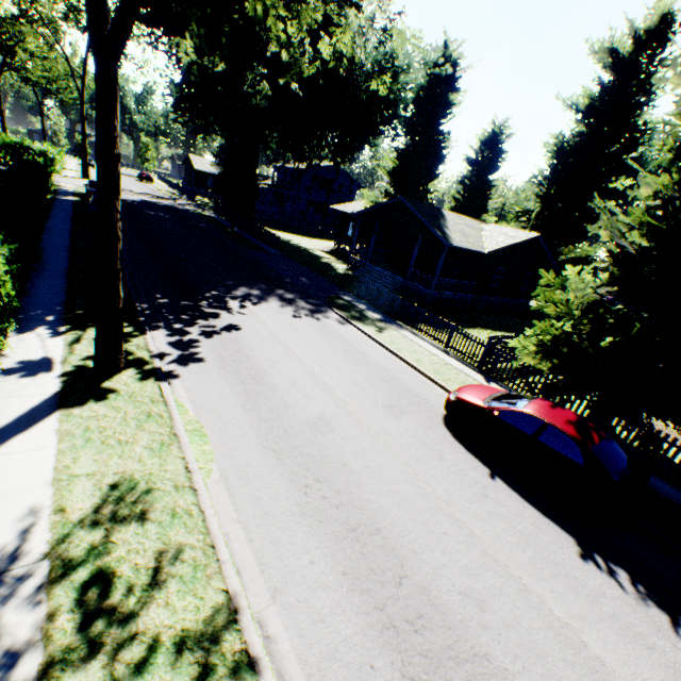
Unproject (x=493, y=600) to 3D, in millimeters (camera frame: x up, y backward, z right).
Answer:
(-4226, -5531, 2480)

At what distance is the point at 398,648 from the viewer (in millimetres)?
4605

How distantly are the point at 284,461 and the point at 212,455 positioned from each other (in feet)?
4.83

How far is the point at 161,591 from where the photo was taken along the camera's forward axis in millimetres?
4457

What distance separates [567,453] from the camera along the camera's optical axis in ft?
26.4

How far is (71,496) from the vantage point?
5.33m

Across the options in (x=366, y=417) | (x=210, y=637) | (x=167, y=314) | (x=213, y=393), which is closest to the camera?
(x=210, y=637)

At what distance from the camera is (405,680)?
14.1 ft

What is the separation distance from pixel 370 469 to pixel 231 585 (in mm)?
3685

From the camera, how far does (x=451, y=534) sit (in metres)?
6.54

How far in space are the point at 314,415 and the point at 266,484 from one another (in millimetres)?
2656

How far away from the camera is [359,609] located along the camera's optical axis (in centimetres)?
494

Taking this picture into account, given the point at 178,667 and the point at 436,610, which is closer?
the point at 178,667

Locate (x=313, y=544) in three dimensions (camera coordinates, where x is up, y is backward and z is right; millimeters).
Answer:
(-3404, -5688, -453)

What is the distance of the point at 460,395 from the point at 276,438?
561 cm

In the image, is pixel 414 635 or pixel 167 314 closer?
pixel 414 635

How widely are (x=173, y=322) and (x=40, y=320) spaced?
140 inches

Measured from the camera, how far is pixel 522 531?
7047mm

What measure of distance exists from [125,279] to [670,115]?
20144 millimetres

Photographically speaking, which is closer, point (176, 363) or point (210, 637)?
point (210, 637)

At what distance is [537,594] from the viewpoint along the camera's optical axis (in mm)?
5828

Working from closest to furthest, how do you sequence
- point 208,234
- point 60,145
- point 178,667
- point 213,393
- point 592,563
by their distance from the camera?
point 178,667, point 592,563, point 213,393, point 208,234, point 60,145

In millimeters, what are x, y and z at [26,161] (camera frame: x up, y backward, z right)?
(13707, -26031, -24038)
